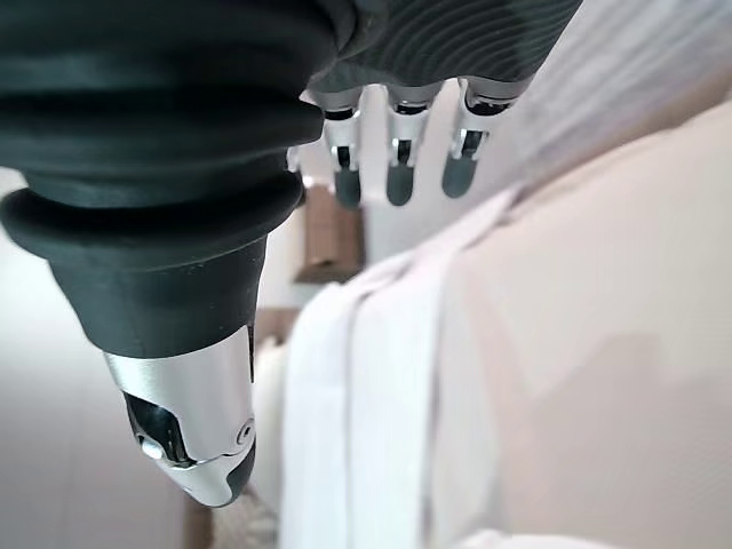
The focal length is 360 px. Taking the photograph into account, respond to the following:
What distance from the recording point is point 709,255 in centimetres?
23.3

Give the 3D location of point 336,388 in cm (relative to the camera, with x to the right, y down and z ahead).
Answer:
(-3.2, 22.7, 83.9)

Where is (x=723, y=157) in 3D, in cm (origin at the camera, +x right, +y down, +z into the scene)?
(25.3, -9.1, 23.9)

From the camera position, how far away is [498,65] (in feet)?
0.305

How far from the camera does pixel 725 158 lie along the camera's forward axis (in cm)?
23.8

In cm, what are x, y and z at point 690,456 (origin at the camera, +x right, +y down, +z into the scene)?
(20.2, 9.9, 21.1)

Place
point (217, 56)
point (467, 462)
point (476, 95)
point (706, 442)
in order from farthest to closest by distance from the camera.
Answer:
point (467, 462) > point (706, 442) > point (476, 95) > point (217, 56)

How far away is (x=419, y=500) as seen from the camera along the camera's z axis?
19.28 inches

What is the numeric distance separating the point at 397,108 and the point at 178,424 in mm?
125

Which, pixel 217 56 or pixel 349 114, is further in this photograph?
pixel 349 114

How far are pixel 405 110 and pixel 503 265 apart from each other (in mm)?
316

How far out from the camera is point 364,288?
926 mm

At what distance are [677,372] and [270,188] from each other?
292 mm

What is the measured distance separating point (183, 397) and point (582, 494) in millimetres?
295

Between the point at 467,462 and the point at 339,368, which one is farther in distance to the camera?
the point at 339,368

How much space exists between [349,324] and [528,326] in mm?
527

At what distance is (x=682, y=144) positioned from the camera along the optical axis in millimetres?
272

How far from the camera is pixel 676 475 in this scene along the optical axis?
0.212 metres

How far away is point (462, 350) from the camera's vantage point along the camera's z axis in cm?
44.3

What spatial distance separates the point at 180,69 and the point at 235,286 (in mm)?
36

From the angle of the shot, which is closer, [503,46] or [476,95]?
[503,46]

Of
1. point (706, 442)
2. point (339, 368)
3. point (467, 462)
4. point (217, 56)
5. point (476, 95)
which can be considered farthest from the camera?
point (339, 368)

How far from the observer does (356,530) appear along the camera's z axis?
66.5cm
